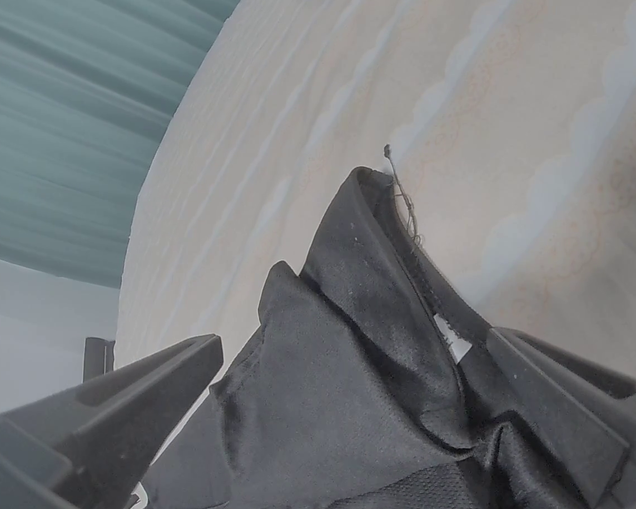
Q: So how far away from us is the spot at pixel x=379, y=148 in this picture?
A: ~15.2 cm
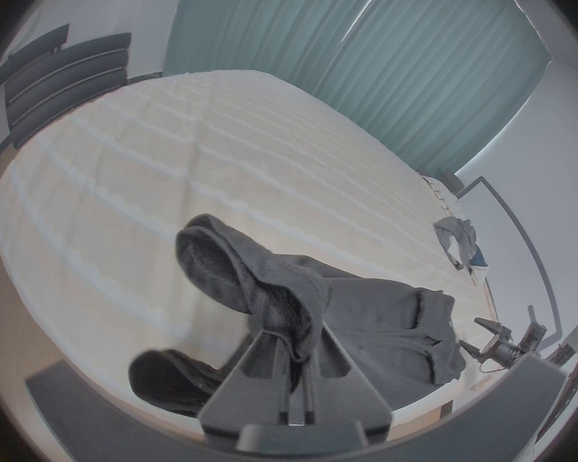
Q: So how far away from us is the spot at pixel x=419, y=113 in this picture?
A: ~103.6 cm
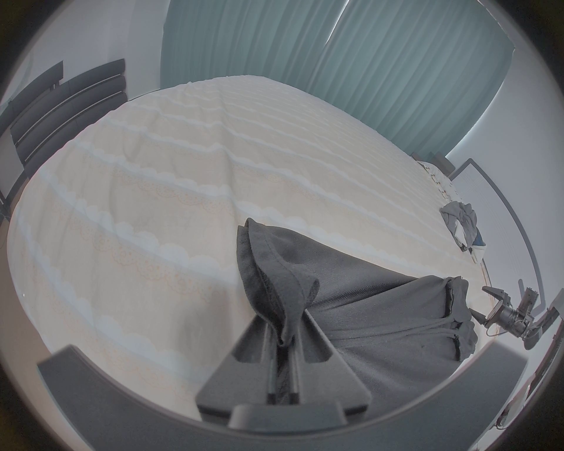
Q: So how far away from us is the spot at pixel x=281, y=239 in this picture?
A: ~13.7 cm
